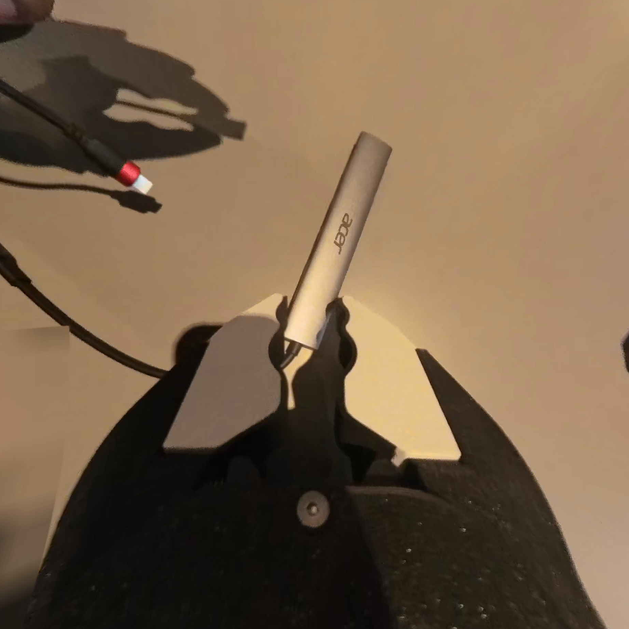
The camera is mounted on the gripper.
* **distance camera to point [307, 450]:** 13.5 cm
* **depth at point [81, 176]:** 15.0 cm
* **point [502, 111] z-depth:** 18.3 cm
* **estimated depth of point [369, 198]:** 15.6 cm
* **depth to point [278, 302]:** 11.5 cm
